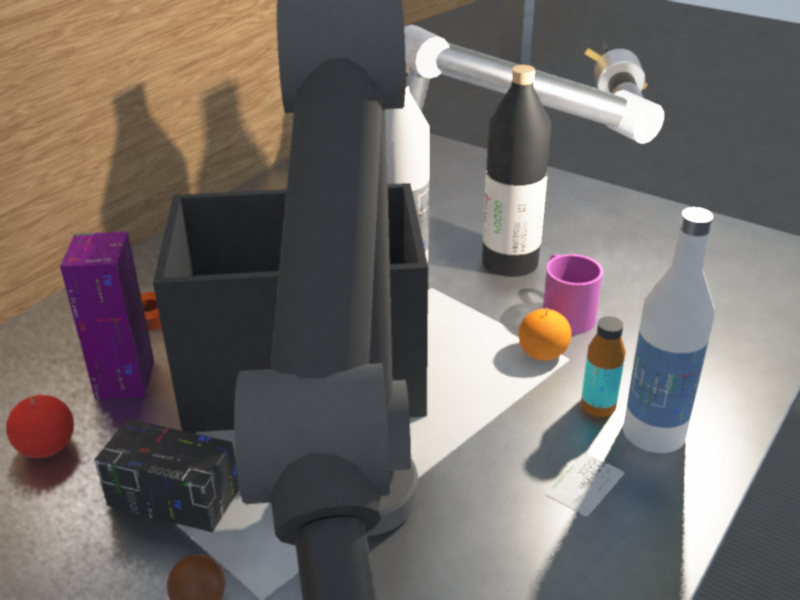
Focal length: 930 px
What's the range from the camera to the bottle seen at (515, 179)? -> 1310 millimetres
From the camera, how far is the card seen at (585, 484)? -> 1052 millimetres
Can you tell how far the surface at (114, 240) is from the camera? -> 1111 millimetres
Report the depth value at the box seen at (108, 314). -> 1108 millimetres
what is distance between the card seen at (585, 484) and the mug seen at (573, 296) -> 291 millimetres
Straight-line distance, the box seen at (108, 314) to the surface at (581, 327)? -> 624 millimetres
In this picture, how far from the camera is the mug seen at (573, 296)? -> 1248 millimetres
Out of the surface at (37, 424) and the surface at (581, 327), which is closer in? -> the surface at (37, 424)
